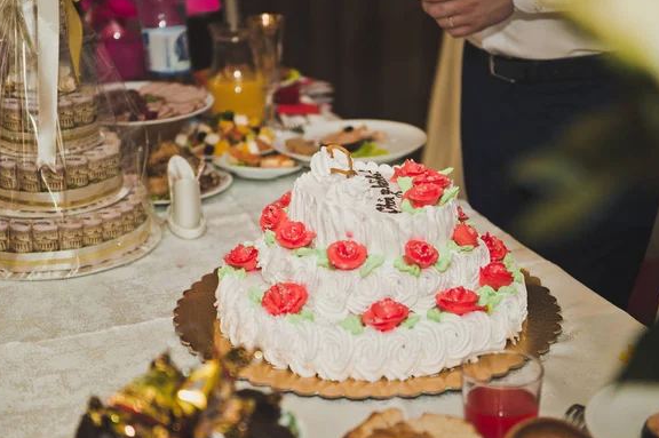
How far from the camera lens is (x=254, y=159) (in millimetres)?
2532

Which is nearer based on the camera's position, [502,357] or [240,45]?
[502,357]

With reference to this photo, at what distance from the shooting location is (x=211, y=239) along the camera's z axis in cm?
208

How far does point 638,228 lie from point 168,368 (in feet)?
5.84

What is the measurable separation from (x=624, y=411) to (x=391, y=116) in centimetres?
427

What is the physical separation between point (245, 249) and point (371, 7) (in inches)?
152

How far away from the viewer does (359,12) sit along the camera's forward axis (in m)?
5.23

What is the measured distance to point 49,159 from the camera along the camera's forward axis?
1779 mm

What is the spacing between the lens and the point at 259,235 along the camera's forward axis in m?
2.12

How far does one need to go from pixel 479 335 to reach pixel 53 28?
1.15 m

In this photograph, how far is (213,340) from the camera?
149 cm

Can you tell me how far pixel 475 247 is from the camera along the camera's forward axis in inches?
58.6

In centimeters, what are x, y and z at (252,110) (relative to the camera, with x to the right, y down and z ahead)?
(-30, -42, 295)

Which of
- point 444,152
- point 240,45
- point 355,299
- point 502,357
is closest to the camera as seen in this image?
point 502,357

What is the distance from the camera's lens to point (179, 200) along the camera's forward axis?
6.75 ft

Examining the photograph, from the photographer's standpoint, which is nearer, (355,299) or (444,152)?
(355,299)

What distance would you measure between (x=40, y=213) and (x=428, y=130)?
2752 mm

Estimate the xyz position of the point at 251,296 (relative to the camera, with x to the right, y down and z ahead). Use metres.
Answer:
(-0.15, 0.15, 1.44)

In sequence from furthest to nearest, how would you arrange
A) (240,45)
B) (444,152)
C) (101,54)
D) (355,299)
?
(444,152) → (240,45) → (101,54) → (355,299)

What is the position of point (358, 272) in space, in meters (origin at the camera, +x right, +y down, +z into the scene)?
(0.05, 0.10, 1.37)

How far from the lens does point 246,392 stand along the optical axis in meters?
1.06

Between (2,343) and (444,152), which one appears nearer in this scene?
(2,343)

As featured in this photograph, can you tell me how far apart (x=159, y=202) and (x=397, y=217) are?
40.3 inches
